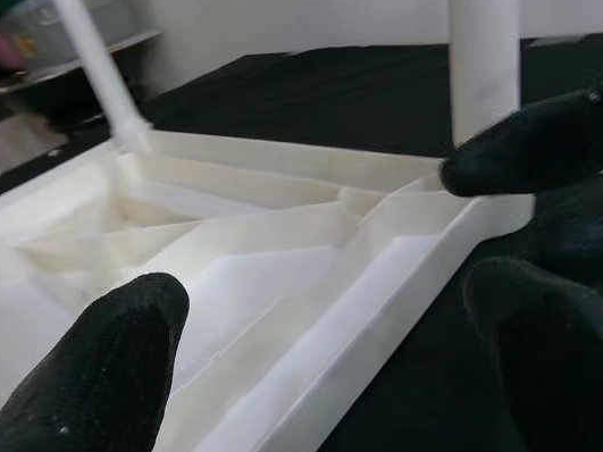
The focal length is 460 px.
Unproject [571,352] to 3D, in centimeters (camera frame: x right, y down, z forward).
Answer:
(4.1, 1.9, 7.0)

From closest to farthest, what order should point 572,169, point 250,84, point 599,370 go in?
point 599,370 → point 572,169 → point 250,84

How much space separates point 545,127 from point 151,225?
0.349m

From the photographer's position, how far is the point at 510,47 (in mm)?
256

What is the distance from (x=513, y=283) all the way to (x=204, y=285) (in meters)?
0.263

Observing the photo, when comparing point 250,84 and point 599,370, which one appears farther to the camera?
point 250,84

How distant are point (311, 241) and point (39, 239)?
32.2 cm

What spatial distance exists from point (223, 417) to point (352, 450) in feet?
0.207

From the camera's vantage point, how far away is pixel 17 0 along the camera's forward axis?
933mm

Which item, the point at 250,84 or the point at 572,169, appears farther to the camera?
the point at 250,84

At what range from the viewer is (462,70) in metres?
0.266

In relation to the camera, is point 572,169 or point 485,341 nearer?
point 485,341

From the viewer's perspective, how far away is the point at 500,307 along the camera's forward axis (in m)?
0.090

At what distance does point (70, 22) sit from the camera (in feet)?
1.759

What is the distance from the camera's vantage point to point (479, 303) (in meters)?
0.097

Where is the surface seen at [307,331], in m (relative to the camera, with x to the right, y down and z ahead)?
(0.003, 0.057, 0.252)

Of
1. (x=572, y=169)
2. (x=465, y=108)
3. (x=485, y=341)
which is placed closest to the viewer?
(x=485, y=341)

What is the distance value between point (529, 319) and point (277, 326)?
0.178m

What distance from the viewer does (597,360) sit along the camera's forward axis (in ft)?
0.214

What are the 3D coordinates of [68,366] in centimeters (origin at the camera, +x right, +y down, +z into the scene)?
(-3.2, 1.9, 6.2)

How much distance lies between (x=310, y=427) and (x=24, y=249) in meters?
0.342

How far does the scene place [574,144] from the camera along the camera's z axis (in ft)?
0.508

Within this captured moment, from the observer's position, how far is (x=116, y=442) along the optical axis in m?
0.065
